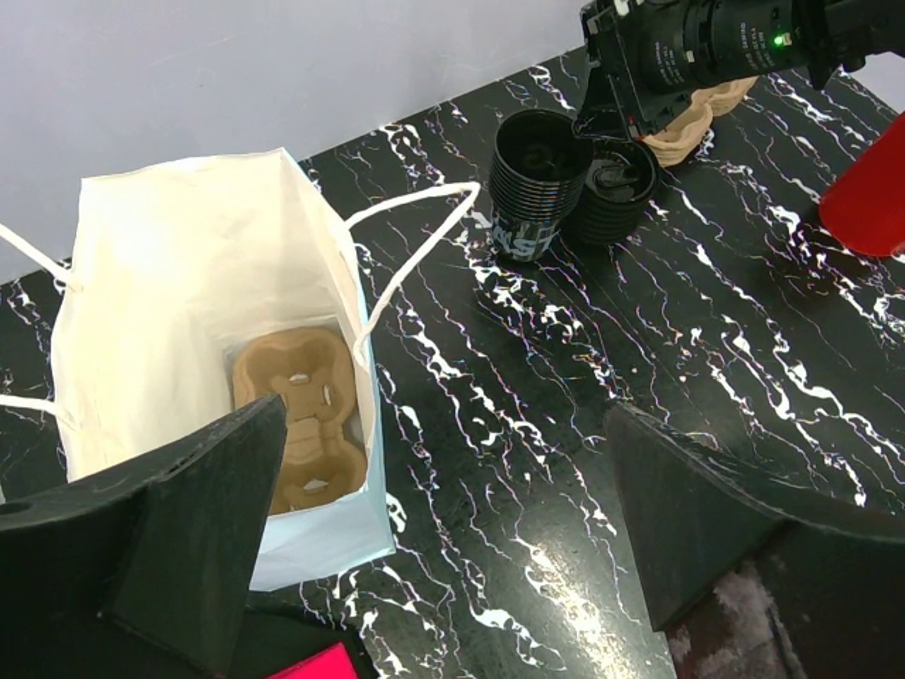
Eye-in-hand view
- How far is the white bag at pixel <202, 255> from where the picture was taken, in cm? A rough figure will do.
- I'd estimate 38 cm.
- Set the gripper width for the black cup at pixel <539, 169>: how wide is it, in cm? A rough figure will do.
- I'd estimate 8 cm.
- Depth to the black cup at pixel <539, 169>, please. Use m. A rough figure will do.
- That's 0.55 m.
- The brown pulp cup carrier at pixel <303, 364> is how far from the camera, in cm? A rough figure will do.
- Depth: 52 cm.
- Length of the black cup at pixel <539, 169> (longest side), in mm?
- 145 mm end to end.
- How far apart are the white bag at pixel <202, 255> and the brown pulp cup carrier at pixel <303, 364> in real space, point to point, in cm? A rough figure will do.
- Around 17 cm.
